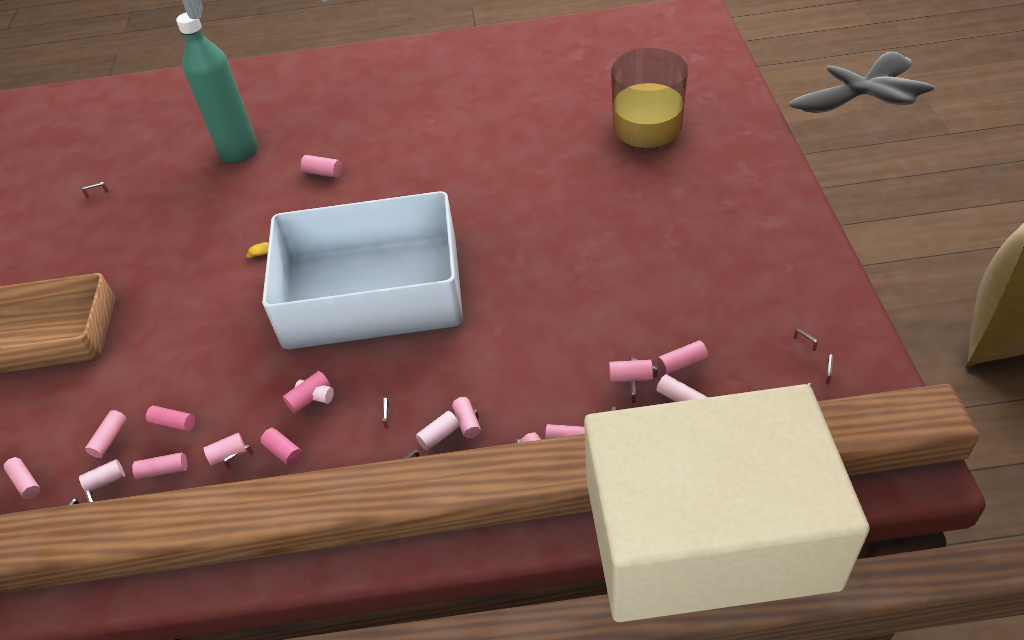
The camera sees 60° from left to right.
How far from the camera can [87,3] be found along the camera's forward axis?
128.09 inches

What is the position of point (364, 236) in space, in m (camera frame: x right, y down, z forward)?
(-0.190, -0.107, 1.153)

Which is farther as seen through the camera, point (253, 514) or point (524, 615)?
point (253, 514)

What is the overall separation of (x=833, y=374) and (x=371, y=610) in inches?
21.56

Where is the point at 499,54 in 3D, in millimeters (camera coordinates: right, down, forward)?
(-20, -431, 1453)

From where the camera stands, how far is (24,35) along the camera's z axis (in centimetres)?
313.7

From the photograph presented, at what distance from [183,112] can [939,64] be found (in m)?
2.130

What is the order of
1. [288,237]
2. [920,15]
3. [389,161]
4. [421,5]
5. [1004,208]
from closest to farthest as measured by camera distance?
[288,237], [389,161], [1004,208], [920,15], [421,5]

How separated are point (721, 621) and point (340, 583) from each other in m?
0.358

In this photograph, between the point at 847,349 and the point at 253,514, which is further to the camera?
the point at 847,349

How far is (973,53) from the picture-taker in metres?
2.591

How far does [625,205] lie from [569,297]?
7.06 inches

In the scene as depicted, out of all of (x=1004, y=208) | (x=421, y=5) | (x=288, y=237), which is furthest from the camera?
(x=421, y=5)

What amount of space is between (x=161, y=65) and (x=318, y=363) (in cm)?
226.8

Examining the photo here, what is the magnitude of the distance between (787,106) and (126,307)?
1.943 meters

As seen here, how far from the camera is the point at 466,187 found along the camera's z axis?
1.239 metres

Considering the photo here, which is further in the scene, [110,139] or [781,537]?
[110,139]

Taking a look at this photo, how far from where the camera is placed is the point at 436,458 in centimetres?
89.6

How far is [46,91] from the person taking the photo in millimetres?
1496

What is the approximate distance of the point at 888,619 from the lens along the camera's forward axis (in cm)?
77.8

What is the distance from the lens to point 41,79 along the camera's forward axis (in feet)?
9.623

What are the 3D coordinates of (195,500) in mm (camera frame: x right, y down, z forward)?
(-314, 179, 887)

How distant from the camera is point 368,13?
3.035 meters
